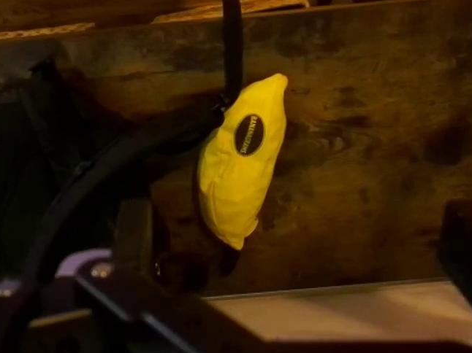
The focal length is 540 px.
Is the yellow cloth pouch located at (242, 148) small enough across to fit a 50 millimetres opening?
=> No.
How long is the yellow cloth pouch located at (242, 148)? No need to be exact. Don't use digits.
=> One hundred eighty-three millimetres.
